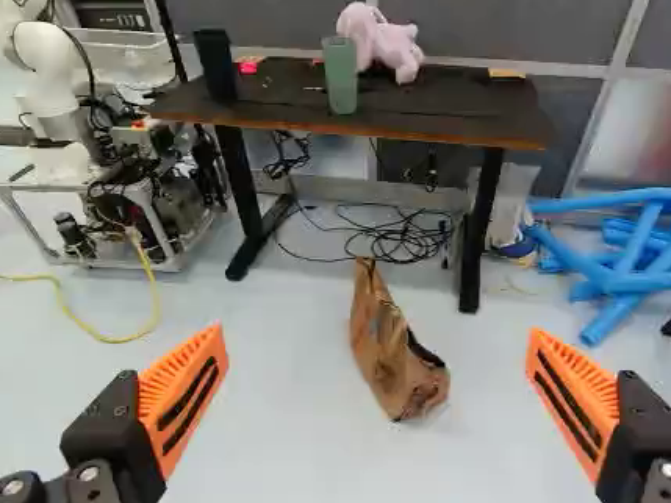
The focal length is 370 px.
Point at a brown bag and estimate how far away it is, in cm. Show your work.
Pixel: (405, 375)
Edges: (353, 298), (429, 409)
Size in the image = √((429 − 353)² + (409 − 298)²) = 135 px
True size ≈ 36.2 cm
Depth = focal length × true size / size in the image = 370 × 36.2 / 135 = 99.2 cm
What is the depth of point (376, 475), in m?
0.92
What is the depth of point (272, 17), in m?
1.40
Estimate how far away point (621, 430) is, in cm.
11.5
